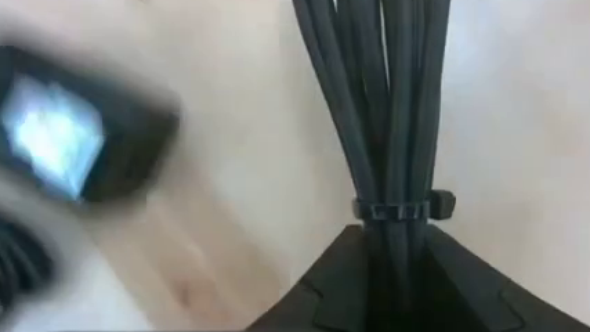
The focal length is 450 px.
- For the spot at pixel (x=268, y=186) and the spot at pixel (x=137, y=116), whose distance to the camera is larger?
= spot at pixel (x=268, y=186)
- What is the true 3D distance from the spot at pixel (x=147, y=129) to the spot at pixel (x=86, y=282) in inches? A rough figure will do. Digits only.
= 2
- How far does the camera sit from the spot at pixel (x=147, y=129) in inches? A rough figure will do. Digits only.
= 5
- I'd like the distance from the camera to the spot at pixel (x=119, y=245). Give it in inches. A rough figure will do. Digits only.
= 5
- Need depth of the spot at pixel (x=86, y=282) from the camera. Give it in inches. A rough figure will do. Digits only.
= 5
- I'm wondering how far the spot at pixel (x=119, y=245) is from the spot at pixel (x=268, y=186). Give it in inches. A rough figure will do. Digits only.
= 2
- What's the depth of the spot at pixel (x=6, y=280) in this frame in inches? A rough figure will do. Digits only.
= 5
